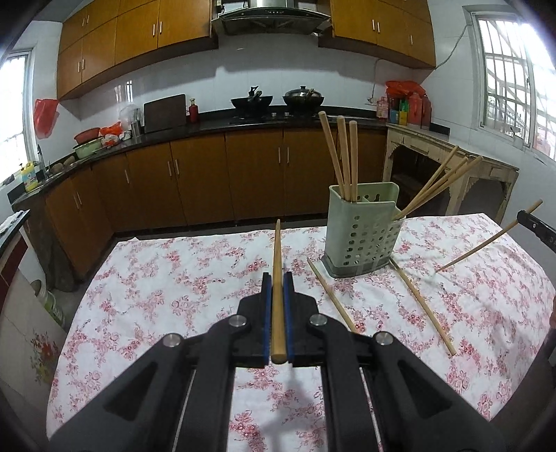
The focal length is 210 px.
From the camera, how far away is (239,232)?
62.20 inches

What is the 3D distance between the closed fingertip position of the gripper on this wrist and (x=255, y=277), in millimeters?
231

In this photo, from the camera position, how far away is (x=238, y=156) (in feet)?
4.415

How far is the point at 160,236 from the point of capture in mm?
1551

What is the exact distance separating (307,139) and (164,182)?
104.1cm

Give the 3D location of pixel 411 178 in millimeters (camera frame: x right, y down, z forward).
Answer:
(957, -349, 1283)

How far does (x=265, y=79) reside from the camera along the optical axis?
1531mm

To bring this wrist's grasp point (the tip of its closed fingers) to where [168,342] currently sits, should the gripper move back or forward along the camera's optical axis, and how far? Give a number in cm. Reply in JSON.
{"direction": "back", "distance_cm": 7.0}

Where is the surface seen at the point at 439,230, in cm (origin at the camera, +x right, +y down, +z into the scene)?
(43.5, 1.0, 45.5)

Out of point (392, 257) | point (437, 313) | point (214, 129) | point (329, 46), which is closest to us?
point (437, 313)

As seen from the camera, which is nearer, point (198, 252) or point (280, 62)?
point (198, 252)

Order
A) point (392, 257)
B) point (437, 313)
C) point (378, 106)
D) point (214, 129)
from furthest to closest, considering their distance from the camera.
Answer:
point (378, 106) → point (214, 129) → point (392, 257) → point (437, 313)

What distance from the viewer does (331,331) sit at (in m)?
0.071

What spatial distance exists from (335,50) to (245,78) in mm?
884

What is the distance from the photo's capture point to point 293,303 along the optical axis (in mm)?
90

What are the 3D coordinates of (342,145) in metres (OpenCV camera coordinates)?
(0.068, -0.086, 0.206)

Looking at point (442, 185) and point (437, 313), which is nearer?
point (442, 185)

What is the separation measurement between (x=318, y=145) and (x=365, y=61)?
3.919 ft

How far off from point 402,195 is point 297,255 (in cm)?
125.1

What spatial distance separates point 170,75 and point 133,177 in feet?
3.254

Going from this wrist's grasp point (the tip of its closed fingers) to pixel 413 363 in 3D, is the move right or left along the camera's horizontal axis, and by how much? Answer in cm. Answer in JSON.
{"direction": "right", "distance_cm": 4.5}

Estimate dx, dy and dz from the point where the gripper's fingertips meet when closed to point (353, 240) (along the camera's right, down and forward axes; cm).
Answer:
(11.4, -1.4, 17.7)

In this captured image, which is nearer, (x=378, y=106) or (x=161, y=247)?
(x=161, y=247)

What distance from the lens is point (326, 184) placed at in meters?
1.545

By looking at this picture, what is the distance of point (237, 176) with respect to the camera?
1.421 meters

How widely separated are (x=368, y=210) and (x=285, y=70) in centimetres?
181.8

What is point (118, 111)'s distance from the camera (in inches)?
55.87
